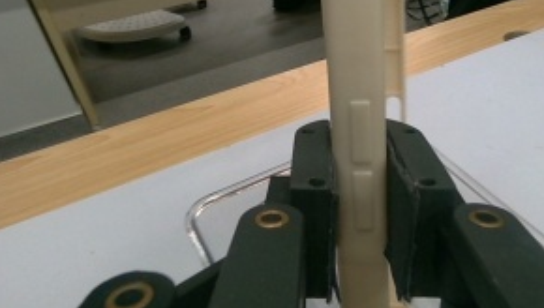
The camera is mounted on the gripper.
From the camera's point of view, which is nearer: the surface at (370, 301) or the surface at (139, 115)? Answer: The surface at (370, 301)
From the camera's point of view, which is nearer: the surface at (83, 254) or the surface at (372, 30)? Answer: The surface at (372, 30)
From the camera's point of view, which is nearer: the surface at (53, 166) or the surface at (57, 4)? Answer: The surface at (53, 166)
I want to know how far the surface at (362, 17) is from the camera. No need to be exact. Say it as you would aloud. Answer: Eight centimetres
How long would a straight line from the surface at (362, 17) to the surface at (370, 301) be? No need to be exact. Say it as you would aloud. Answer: Six centimetres
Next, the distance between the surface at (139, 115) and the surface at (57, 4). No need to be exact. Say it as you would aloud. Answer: Forty-one centimetres
